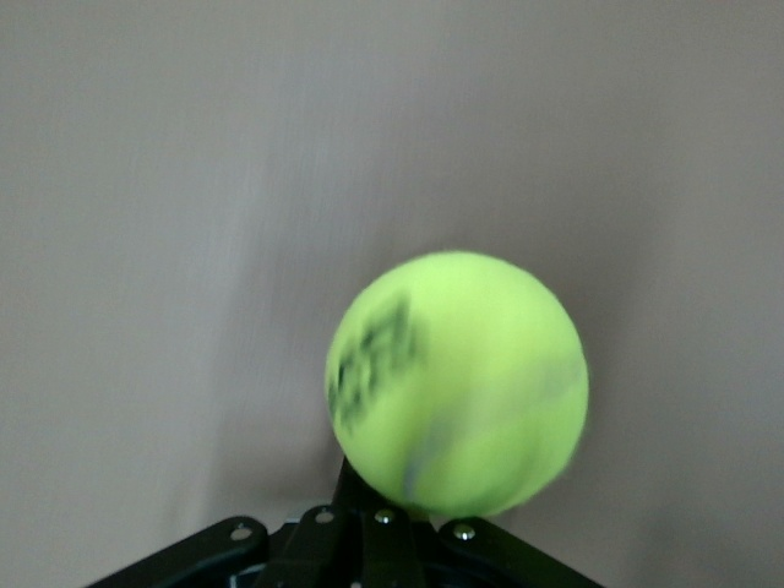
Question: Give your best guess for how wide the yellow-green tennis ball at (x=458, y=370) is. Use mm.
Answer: 67 mm

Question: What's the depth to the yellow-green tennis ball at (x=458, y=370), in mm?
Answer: 109 mm

